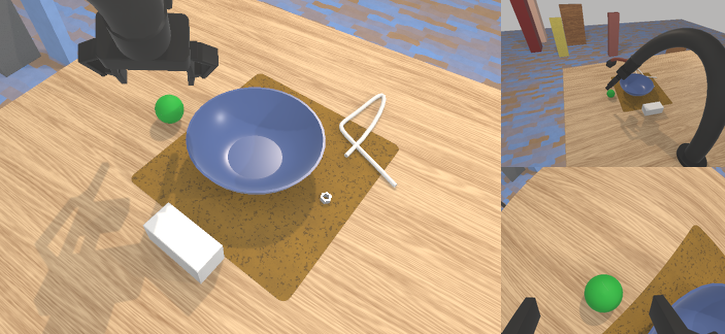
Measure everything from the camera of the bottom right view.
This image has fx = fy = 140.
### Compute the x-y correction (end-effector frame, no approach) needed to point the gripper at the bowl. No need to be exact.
Roughly 145 mm right and 65 mm down.

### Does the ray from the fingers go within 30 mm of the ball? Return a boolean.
True

